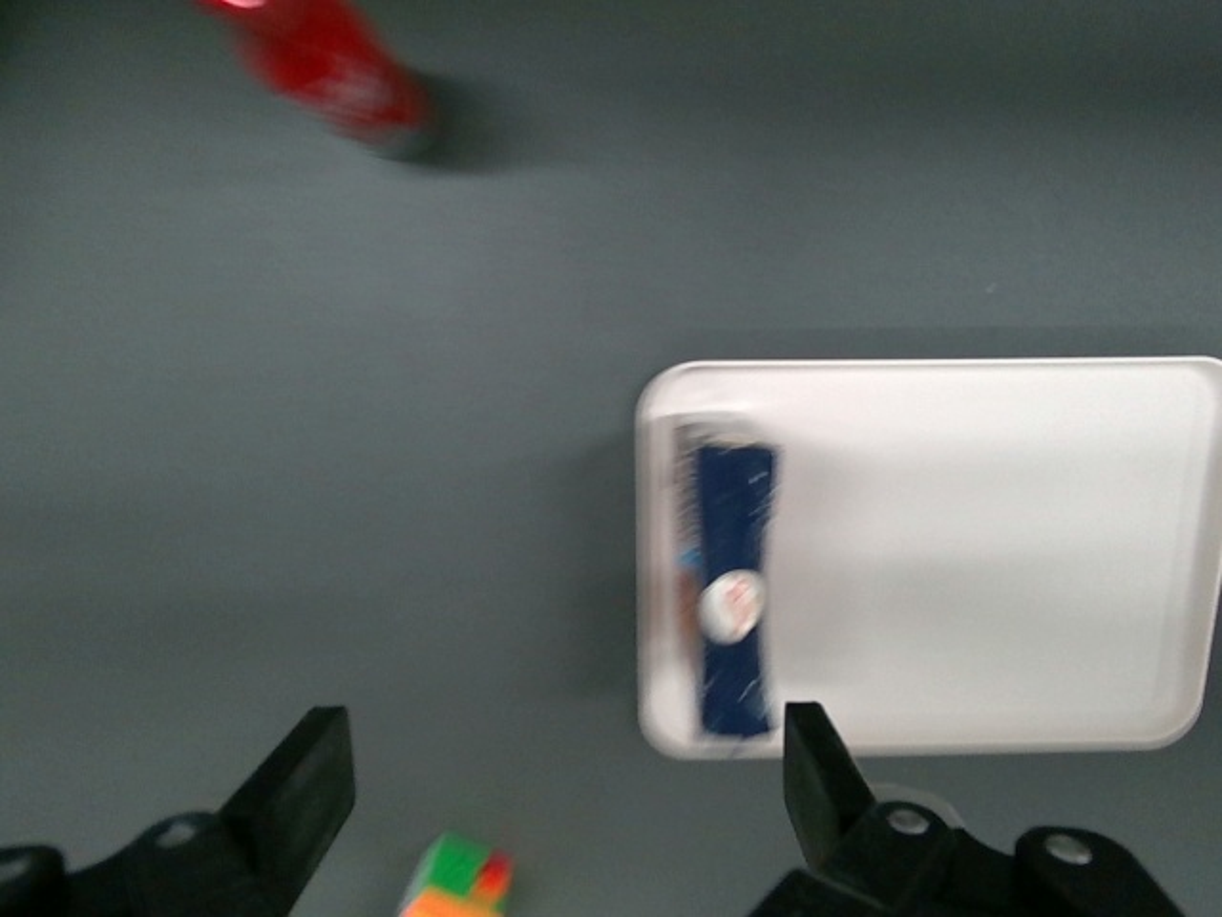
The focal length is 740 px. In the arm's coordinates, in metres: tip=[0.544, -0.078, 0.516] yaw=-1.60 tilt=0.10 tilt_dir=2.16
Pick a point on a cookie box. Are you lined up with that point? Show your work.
Cookie box: at (730, 587)
Going straight down, the gripper lands at: (633, 448)
Offset right in the picture ≈ 0.055 m
Offset up in the picture ≈ -0.064 m
Picture right, in the arm's axes = (cos(yaw), sin(yaw)) = (cos(-1.60), sin(-1.60)) = (-0.029, -1.000)
Picture up, in the arm's axes = (-sin(yaw), cos(yaw)) = (1.000, -0.029)
Move = offset right × picture right + offset up × picture up = 0.055 × (-0.029, -1.000) + (-0.064) × (1.000, -0.029) = (-0.066, -0.053) m
Target = tip + move = (0.544, -0.078) + (-0.066, -0.053) = (0.478, -0.131) m
Length of the move = √((-0.066)² + (-0.053)²) = 0.085 m
Lined up (within 0.02 m)? 0.085 ≥ 0.02, so no
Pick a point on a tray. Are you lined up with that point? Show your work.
Tray: at (993, 556)
Going straight down, the gripper lands at: (633, 448)
Offset right in the picture ≈ 0.224 m
Offset up in the picture ≈ -0.071 m
Picture right, in the arm's axes = (cos(yaw), sin(yaw)) = (cos(-1.60), sin(-1.60)) = (-0.029, -1.000)
Picture up, in the arm's axes = (-sin(yaw), cos(yaw)) = (1.000, -0.029)
Move = offset right × picture right + offset up × picture up = 0.224 × (-0.029, -1.000) + (-0.071) × (1.000, -0.029) = (-0.077, -0.222) m
Target = tip + move = (0.544, -0.078) + (-0.077, -0.222) = (0.467, -0.300) m
Length of the move = √((-0.077)² + (-0.222)²) = 0.235 m
Lined up (within 0.02 m)? 0.235 ≥ 0.02, so no
